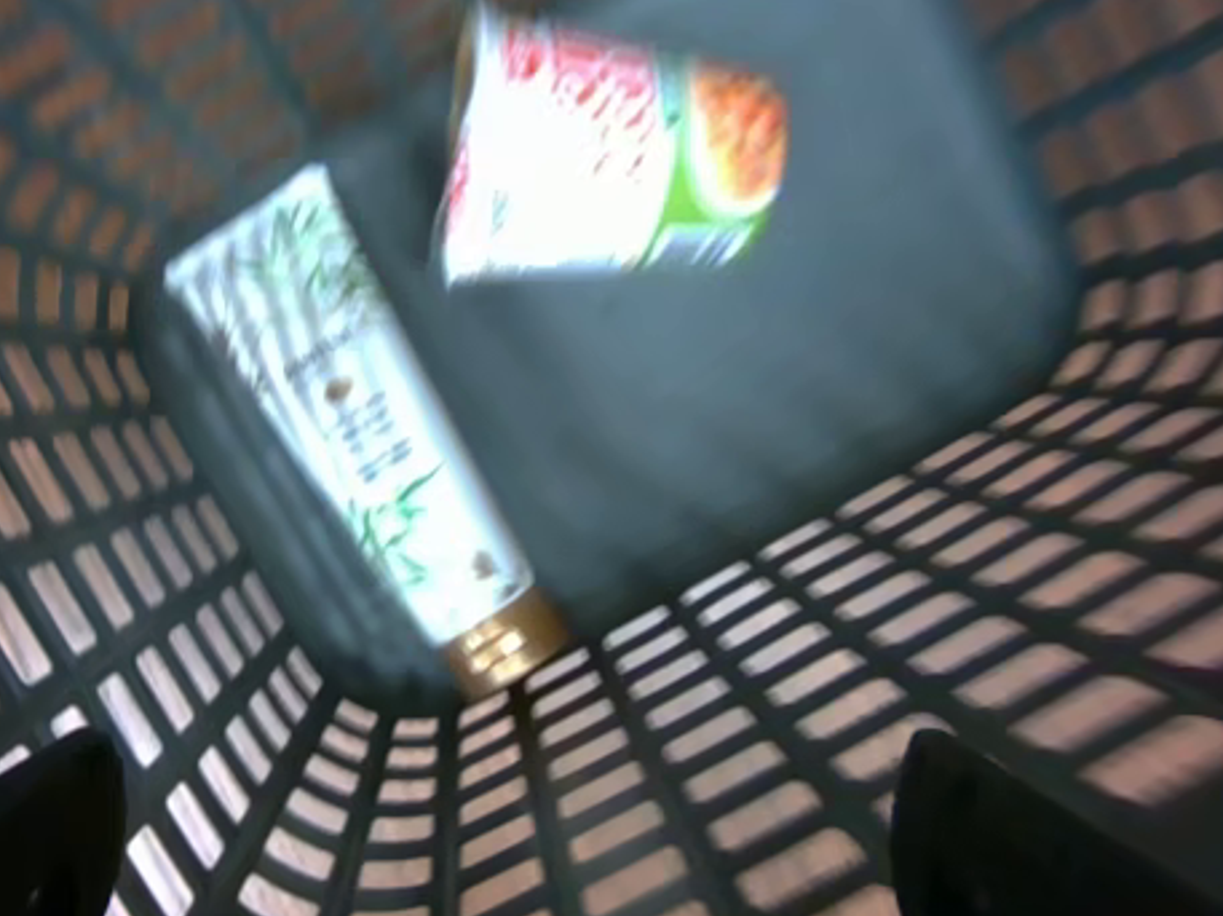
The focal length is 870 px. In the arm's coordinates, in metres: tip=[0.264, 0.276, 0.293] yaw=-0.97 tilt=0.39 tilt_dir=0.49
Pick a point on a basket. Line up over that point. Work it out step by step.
Basket: at (924, 486)
Going straight down, the gripper lands at: (468, 517)
Offset right in the picture ≈ 0.175 m
Offset up in the picture ≈ 0.013 m
Picture right, in the arm's axes = (cos(yaw), sin(yaw)) = (cos(-0.97), sin(-0.97)) = (0.565, -0.825)
Picture up, in the arm's axes = (-sin(yaw), cos(yaw)) = (0.825, 0.565)
Move = offset right * picture right + offset up * picture up = 0.175 * (0.565, -0.825) + 0.013 * (0.825, 0.565) = (0.110, -0.137) m
New position = tip + move = (0.264, 0.276) + (0.110, -0.137) = (0.374, 0.139) m
Distance to move = sqrt(0.110^2 + (-0.137)^2) = 0.176 m
Already lined up (within 0.02 m)? 0.176 >= 0.02, so no
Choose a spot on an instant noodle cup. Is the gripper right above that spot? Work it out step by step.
Instant noodle cup: at (619, 137)
Going straight down, the gripper lands at: (468, 517)
Offset right in the picture ≈ 0.047 m
Offset up in the picture ≈ 0.129 m
Picture right, in the arm's axes = (cos(yaw), sin(yaw)) = (cos(-0.97), sin(-0.97)) = (0.565, -0.825)
Picture up, in the arm's axes = (-sin(yaw), cos(yaw)) = (0.825, 0.565)
Move = offset right * picture right + offset up * picture up = 0.047 * (0.565, -0.825) + 0.129 * (0.825, 0.565) = (0.133, 0.034) m
New position = tip + move = (0.264, 0.276) + (0.133, 0.034) = (0.397, 0.310) m
Distance to move = sqrt(0.133^2 + 0.034^2) = 0.137 m
Lined up (within 0.02 m)? 0.137 >= 0.02, so no
